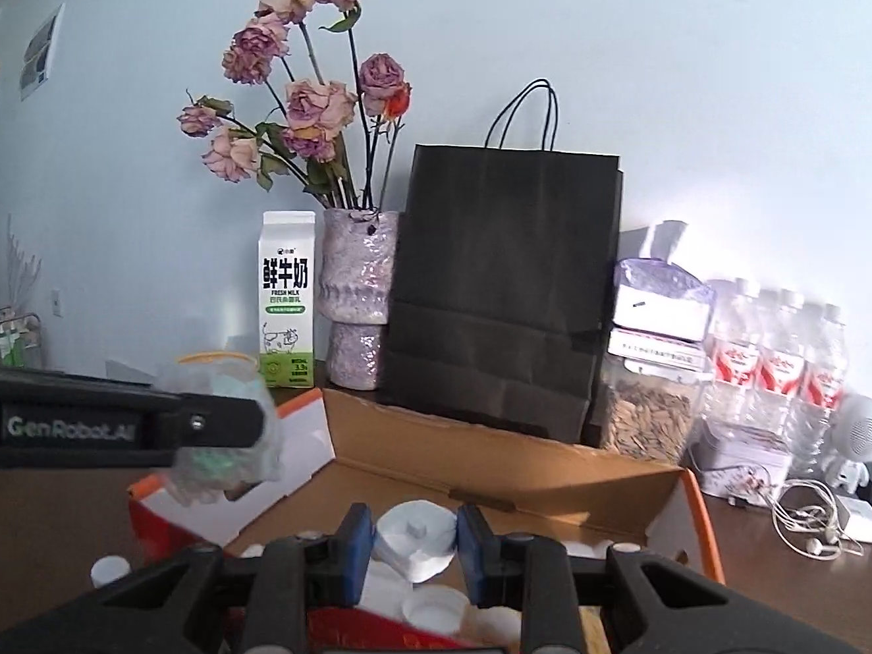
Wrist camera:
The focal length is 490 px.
The box at (286, 240) is offset from the black paper bag at (502, 285), in the camera's directions, by 0.260 m left, 0.073 m up and 0.048 m forward.
The small white cap at (110, 564) reaches the box at (286, 240) after moving, by the camera's directions, 0.042 m right, 0.311 m up and 0.314 m forward.
